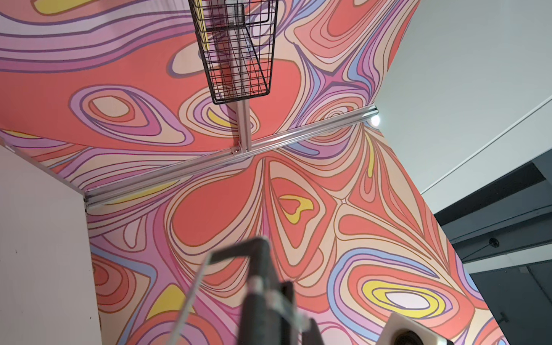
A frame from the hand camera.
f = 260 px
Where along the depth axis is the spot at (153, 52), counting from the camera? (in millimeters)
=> About 499 millimeters from the camera.
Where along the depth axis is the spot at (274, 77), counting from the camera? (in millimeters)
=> About 662 millimeters from the camera.
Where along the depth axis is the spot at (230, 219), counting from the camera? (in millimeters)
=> About 746 millimeters from the camera.
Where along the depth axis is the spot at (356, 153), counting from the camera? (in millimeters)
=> About 866 millimeters from the camera.
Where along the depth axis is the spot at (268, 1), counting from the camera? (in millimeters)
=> About 480 millimeters from the camera.
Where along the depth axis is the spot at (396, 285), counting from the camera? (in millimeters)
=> About 678 millimeters from the camera.
